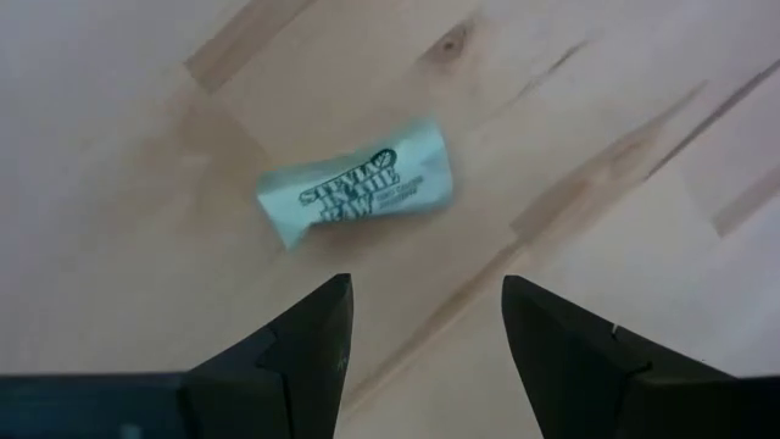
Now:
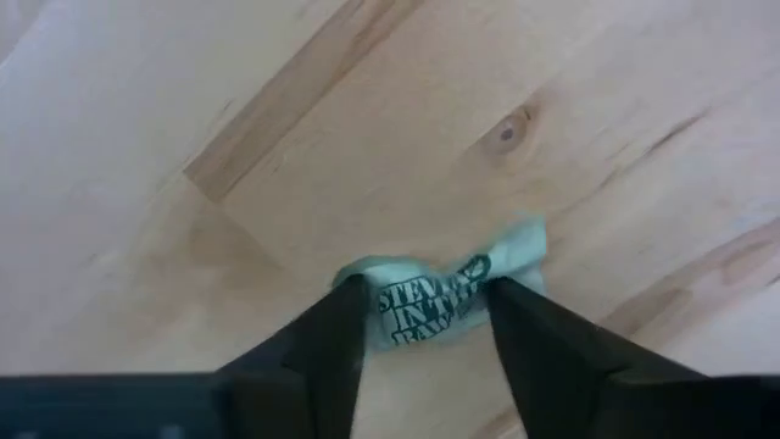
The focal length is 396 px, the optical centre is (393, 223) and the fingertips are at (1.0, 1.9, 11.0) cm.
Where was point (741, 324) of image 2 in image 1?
[619, 219]
